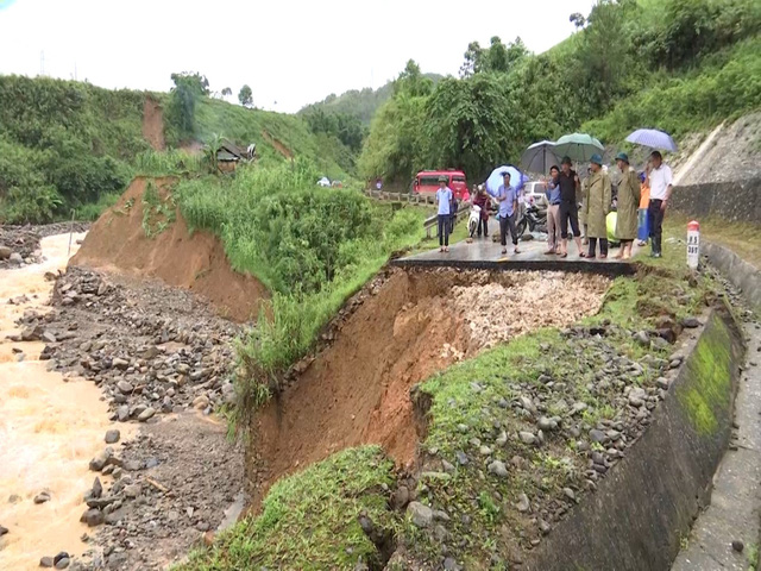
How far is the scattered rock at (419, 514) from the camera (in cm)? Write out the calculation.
Endpoints: (419, 502), (419, 527)
Real span ~ 16.0 cm
Apparent span = 527 - 502 = 25 px
Focal length ~ 590 px
Distance = focal length * real span / apparent span = 590 * 16.0 / 25 = 377.6 cm
